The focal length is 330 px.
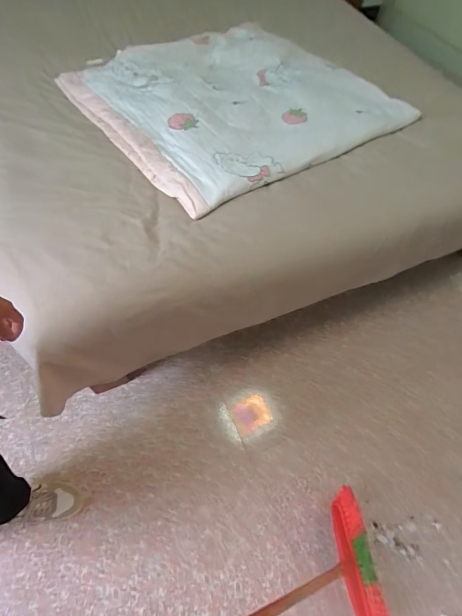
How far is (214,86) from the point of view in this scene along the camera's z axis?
3.507 ft

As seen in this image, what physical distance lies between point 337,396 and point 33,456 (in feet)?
3.247

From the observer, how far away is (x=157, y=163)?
912mm

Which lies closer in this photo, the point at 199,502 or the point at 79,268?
the point at 79,268

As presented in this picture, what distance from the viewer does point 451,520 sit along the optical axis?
101.3 centimetres

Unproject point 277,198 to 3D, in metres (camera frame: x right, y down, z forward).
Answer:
(0.124, -0.294, 0.897)

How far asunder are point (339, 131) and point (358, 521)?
1.147 meters

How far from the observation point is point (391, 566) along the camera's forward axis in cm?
94.8

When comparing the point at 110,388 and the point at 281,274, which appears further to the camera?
the point at 110,388

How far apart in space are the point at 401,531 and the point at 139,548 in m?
0.759

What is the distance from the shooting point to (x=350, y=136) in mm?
1079

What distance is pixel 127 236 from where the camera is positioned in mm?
789

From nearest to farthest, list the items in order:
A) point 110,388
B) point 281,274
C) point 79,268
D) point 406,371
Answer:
point 79,268 → point 281,274 → point 110,388 → point 406,371

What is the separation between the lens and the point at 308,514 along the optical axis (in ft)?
3.245

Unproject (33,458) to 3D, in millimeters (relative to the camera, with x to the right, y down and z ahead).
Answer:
(-593, 453, 1006)

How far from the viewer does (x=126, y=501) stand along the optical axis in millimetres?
964

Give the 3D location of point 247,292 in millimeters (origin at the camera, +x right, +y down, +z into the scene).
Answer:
(40, -39, 816)

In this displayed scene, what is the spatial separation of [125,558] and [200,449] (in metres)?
0.332

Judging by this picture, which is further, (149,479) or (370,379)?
(370,379)

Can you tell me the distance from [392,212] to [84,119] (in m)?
0.937

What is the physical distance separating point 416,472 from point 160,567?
31.99 inches

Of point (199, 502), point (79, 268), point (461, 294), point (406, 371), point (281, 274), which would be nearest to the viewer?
point (79, 268)

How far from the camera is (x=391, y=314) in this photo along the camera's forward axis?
136.3 cm
